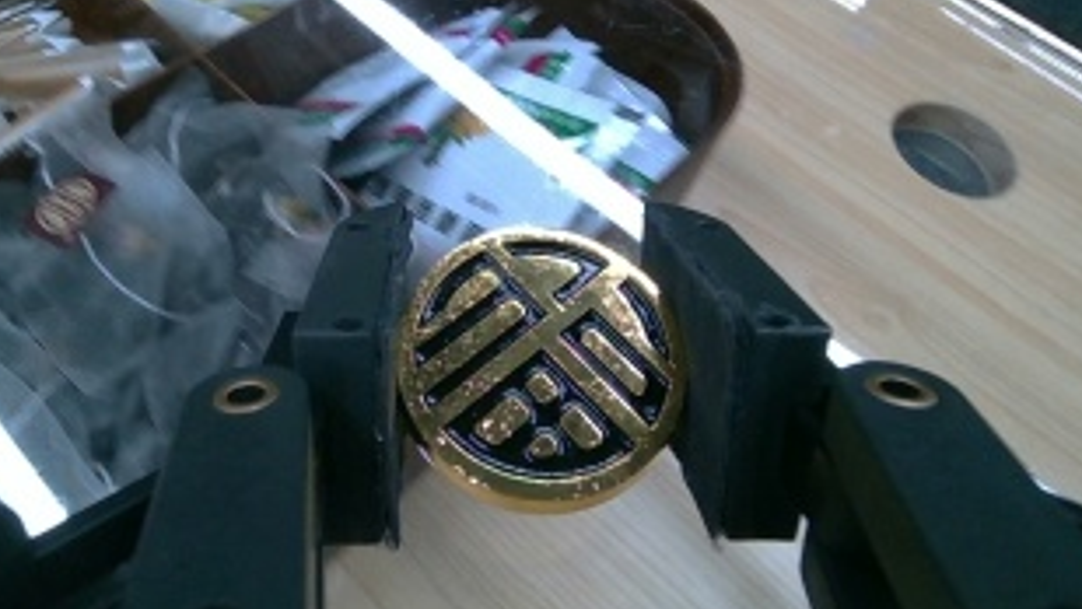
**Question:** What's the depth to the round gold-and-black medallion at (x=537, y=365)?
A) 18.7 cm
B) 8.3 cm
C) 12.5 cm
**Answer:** B) 8.3 cm

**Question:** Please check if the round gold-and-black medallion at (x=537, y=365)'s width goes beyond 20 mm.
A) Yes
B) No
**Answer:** A) Yes

